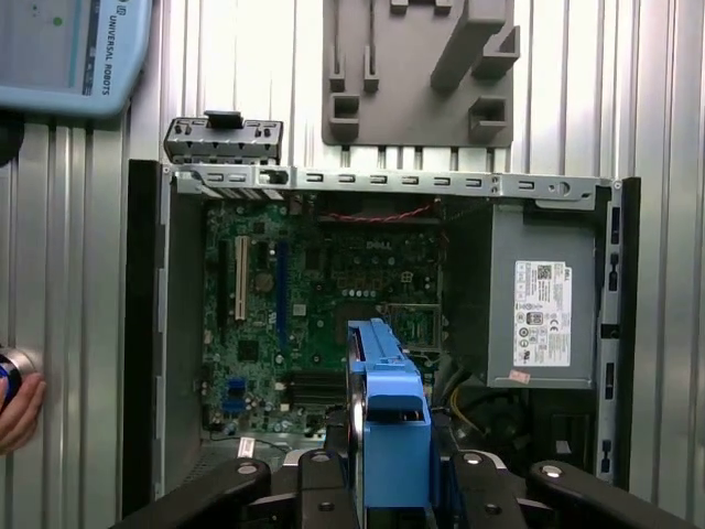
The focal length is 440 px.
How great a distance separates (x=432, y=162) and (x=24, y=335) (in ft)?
1.58

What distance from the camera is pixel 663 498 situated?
0.48 m

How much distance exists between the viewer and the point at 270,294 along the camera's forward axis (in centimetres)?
45.3

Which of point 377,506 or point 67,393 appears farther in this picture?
point 67,393

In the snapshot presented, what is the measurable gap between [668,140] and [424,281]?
31.9cm

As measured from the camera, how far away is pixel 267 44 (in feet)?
1.54

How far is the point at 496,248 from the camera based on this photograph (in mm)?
318

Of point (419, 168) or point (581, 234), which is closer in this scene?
point (581, 234)

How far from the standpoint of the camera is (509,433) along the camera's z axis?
0.47m

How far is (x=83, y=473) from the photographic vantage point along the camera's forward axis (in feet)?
1.54

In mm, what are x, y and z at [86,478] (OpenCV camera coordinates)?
(-291, 228, 471)

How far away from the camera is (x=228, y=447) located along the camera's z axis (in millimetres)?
457

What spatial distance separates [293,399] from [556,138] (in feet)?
1.32

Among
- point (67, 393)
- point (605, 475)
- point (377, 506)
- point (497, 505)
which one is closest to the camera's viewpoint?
point (497, 505)

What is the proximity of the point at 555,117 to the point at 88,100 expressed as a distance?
0.49 metres

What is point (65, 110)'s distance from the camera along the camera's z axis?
434 mm

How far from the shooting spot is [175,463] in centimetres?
34.9

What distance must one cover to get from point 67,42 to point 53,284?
250 millimetres

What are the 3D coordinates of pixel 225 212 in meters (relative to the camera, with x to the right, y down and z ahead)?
(-0.132, -0.060, 0.451)

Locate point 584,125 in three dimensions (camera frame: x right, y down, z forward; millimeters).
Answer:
(257, -160, 478)

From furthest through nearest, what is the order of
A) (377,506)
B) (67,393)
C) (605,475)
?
(67,393)
(605,475)
(377,506)

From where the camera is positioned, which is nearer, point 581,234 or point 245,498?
point 245,498

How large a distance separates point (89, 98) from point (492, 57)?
1.331 ft
